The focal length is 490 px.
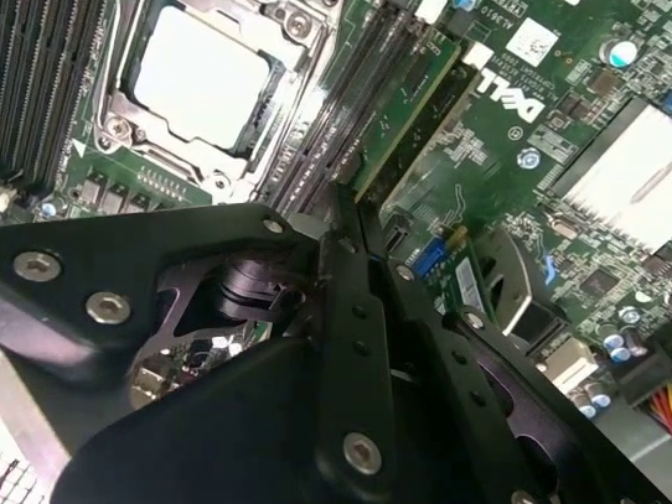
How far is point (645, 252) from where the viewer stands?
203 millimetres

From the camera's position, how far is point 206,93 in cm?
17.9

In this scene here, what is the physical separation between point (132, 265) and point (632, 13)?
6.79 inches

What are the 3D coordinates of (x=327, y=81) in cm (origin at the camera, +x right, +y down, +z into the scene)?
(-0.3, -6.2, 17.8)

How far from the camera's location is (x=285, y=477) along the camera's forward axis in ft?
0.207

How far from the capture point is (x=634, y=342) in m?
0.217

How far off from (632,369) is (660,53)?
0.435 feet

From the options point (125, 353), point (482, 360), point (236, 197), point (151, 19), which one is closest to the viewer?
point (125, 353)

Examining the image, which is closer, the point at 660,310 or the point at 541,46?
the point at 541,46

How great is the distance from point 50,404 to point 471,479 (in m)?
0.058

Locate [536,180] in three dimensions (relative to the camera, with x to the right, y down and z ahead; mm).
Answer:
(77, -28, 193)

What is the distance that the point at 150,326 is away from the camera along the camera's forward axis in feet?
0.234

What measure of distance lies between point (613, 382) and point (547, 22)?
6.40 inches

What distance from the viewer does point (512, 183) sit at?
0.637 feet

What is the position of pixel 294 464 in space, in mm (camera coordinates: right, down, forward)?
(-6, 28, 65)

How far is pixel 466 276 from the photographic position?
175mm

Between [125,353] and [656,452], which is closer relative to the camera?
[125,353]

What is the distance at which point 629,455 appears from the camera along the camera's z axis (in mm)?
227

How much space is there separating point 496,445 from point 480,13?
0.467ft

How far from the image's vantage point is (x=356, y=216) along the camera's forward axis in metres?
0.149

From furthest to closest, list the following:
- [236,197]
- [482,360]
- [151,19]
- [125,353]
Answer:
[236,197] > [151,19] > [482,360] > [125,353]

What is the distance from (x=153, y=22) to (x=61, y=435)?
153 millimetres
